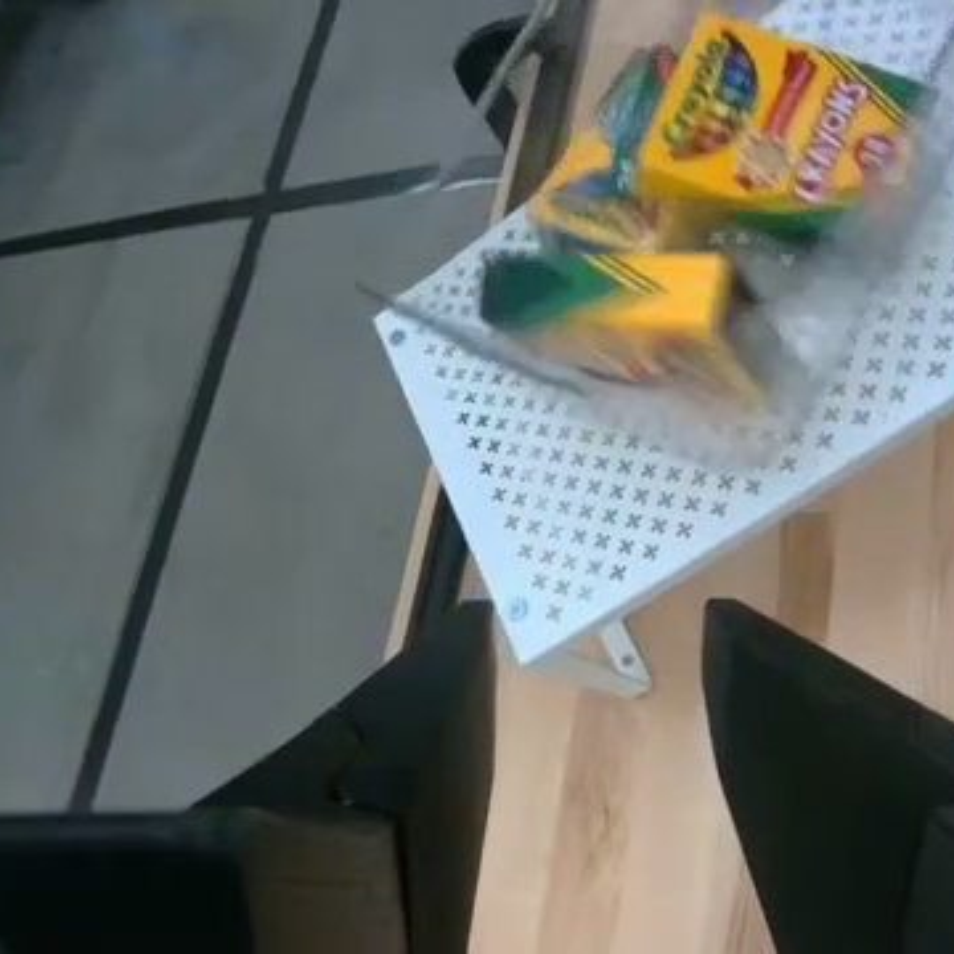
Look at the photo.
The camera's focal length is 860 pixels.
[request] Which horizontal and vertical shift centers the end effector on the crayon boxes at pixel 724,186?
[reply] The move is 0.064 m to the right and 0.051 m up.
[request] Am I, at my fingertips, closer than 0.63 m to the white box at pixel 844,398?
[reply] Yes
[request] Tell me the along-axis distance from the gripper's tips to the crayon boxes at pixel 724,186.
[reply] Around 0.251 m to go.
